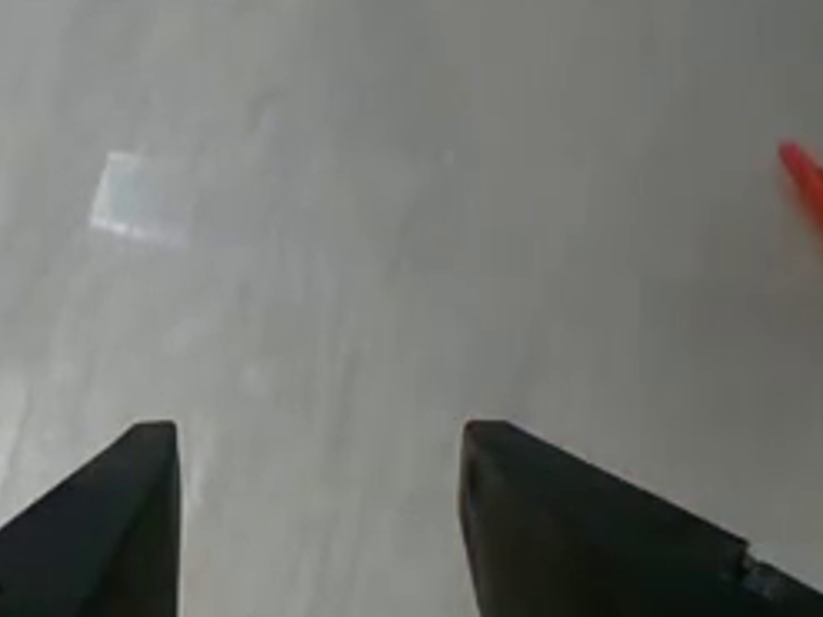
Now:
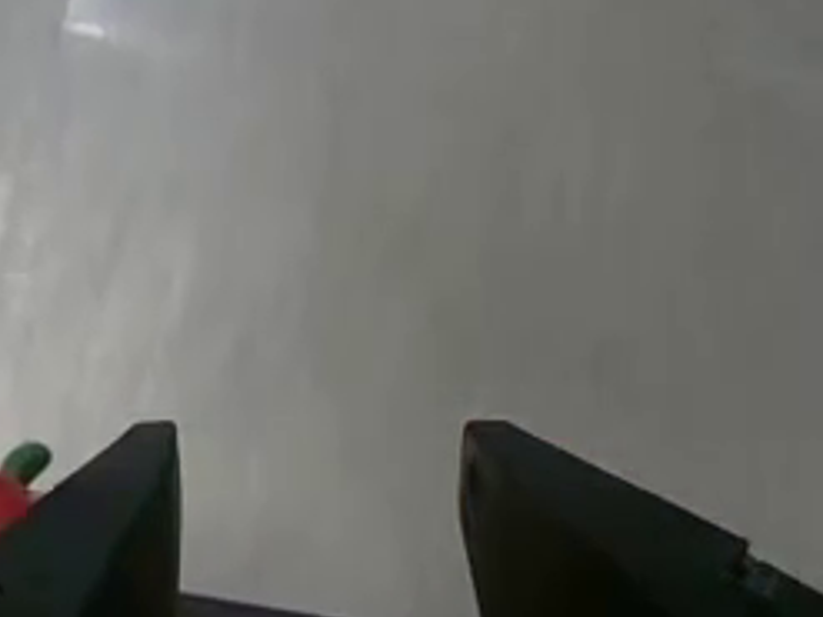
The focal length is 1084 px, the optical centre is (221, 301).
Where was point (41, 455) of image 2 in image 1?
out of view
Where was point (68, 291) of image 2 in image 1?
hidden
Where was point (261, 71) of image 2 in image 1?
[279, 266]
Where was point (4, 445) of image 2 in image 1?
out of view
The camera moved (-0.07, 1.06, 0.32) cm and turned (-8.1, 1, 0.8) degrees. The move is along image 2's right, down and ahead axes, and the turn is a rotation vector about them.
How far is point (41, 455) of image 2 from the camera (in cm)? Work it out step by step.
In image 1: out of view, so can't triangulate
Depth by eye ≈ 26.4 cm
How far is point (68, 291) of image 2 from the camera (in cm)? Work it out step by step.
In image 1: hidden, so can't triangulate
Depth by eye ≈ 28.1 cm
